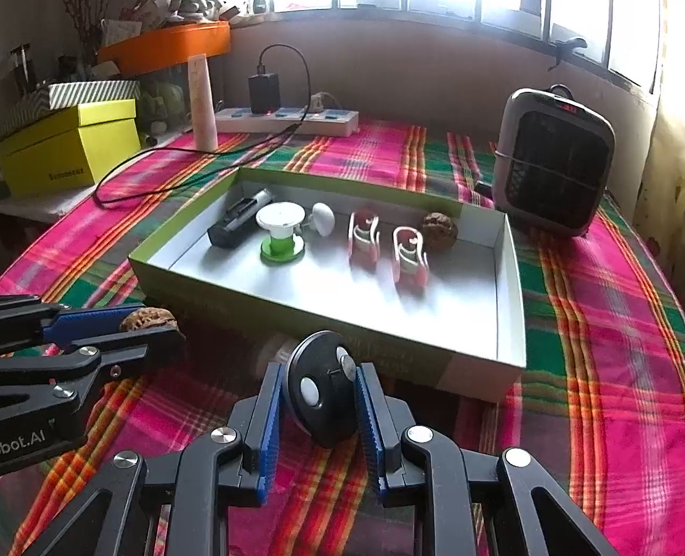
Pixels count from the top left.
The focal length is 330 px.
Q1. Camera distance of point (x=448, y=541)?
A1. 0.044 m.

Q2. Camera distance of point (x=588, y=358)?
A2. 0.176 m.

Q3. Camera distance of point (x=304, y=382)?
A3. 0.110 m.

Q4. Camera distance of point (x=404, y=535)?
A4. 0.108 m.

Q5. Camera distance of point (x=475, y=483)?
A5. 0.063 m.

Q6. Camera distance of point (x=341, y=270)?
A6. 0.230 m.

